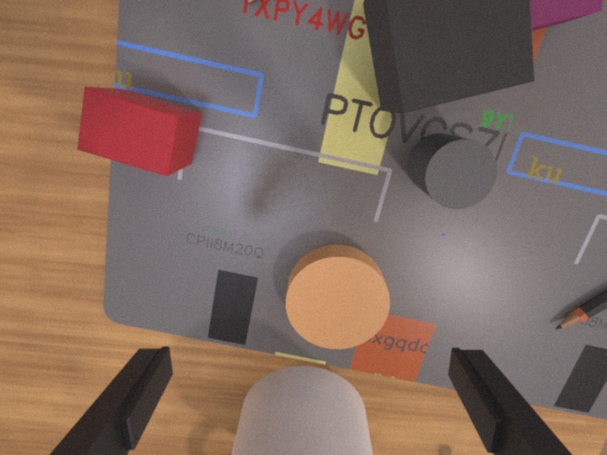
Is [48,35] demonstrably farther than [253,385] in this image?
No

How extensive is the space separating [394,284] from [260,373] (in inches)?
4.14

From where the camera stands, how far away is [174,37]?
7.33 inches

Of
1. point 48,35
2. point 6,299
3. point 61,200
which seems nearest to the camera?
point 48,35

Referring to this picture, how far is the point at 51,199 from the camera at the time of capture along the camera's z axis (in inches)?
8.51

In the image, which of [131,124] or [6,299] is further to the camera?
[6,299]

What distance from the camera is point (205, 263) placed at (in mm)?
223

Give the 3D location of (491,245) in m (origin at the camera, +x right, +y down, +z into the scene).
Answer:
(0.106, 0.010, 0.215)

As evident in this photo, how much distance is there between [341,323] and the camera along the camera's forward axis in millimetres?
213

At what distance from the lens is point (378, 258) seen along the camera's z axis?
21.9cm

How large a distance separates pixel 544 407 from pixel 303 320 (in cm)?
17.4

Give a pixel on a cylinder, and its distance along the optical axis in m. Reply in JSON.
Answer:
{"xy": [452, 169], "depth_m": 0.168}

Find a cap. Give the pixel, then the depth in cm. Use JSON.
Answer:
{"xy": [337, 297], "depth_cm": 20.8}

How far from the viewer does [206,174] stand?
0.679 ft

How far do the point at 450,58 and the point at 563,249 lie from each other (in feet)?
0.459

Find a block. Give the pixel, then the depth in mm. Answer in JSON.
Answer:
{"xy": [137, 130], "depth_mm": 164}

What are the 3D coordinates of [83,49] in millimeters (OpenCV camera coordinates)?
(-110, -89, 191)

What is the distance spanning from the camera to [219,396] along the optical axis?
25.6cm

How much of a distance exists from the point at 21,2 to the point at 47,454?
29.3cm

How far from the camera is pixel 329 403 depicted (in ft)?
0.722
